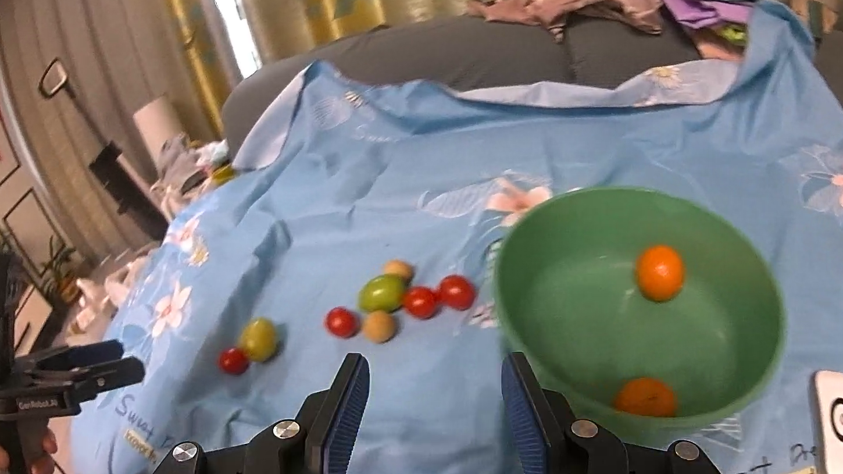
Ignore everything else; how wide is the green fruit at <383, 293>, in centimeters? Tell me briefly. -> The green fruit at <383, 293> measures 4.1 centimeters across.
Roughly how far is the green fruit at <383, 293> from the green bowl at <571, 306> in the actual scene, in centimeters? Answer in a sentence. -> The estimated distance from the green bowl at <571, 306> to the green fruit at <383, 293> is 16.0 centimeters.
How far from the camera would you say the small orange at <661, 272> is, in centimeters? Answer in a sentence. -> The distance from the camera to the small orange at <661, 272> is 24.4 centimeters.
